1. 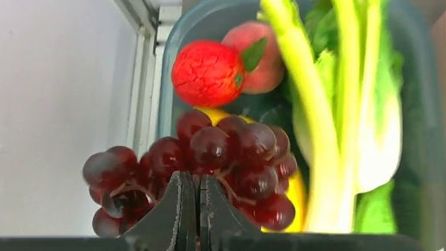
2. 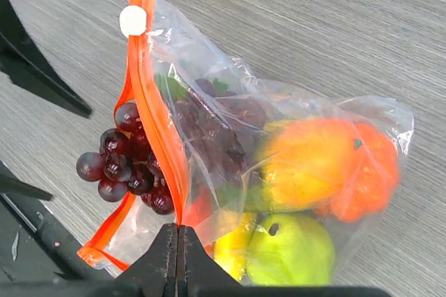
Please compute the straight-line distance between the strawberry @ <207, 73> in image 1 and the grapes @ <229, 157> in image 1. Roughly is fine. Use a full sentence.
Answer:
The distance of the strawberry @ <207, 73> in image 1 from the grapes @ <229, 157> in image 1 is about 6 inches.
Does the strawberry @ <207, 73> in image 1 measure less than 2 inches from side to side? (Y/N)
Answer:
N
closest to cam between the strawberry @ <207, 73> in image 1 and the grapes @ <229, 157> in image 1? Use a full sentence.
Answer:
Of the strawberry @ <207, 73> in image 1 and the grapes @ <229, 157> in image 1, the camera is closer to the grapes.
